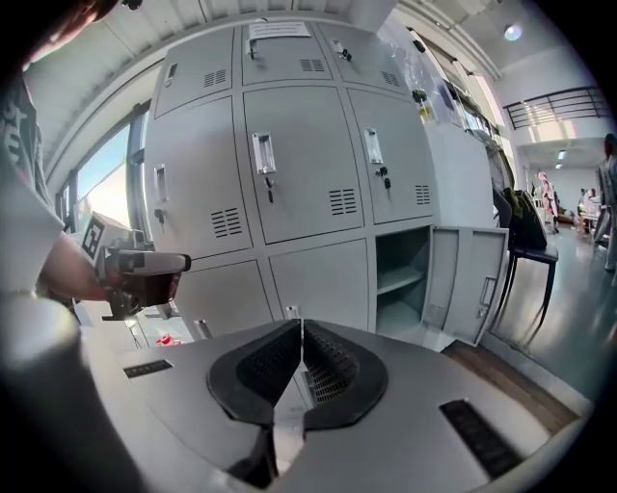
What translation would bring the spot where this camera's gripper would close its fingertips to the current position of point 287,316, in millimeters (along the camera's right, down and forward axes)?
(-49, 141, 275)

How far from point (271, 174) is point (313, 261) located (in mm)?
233

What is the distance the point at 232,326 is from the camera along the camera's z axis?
364 mm

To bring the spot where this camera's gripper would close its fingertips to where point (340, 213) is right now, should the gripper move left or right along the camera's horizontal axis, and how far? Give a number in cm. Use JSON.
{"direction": "right", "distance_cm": 8.8}

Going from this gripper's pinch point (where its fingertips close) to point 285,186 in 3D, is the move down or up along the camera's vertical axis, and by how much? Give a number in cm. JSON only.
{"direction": "up", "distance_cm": 19.3}

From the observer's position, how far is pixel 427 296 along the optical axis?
0.468m

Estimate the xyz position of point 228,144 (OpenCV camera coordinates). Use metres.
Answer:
(-0.188, -0.243, 0.281)

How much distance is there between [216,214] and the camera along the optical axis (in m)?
0.308

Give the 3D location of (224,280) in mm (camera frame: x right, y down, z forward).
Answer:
(-214, 87, 338)

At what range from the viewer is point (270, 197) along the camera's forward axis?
0.319m

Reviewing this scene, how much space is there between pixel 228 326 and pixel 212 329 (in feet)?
0.180

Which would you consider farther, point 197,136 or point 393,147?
point 393,147

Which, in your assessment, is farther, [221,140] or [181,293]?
[181,293]

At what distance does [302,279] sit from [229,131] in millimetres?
416

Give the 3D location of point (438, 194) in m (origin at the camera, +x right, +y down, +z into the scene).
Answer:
(0.452, -0.180, 0.392)

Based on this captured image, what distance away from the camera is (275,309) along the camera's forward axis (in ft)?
1.225

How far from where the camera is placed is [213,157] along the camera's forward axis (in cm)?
28.1

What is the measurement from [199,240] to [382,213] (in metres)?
0.482

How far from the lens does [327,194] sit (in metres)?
0.340

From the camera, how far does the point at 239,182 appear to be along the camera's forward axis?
0.304 m

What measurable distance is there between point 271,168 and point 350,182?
0.640 ft

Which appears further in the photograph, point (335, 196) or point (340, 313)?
point (340, 313)

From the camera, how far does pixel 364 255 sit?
15.15 inches

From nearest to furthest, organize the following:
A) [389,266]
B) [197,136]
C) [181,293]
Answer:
[197,136] < [181,293] < [389,266]

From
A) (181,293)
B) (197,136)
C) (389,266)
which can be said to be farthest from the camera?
(389,266)

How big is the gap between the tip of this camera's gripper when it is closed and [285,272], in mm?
258

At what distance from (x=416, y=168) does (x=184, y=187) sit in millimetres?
658
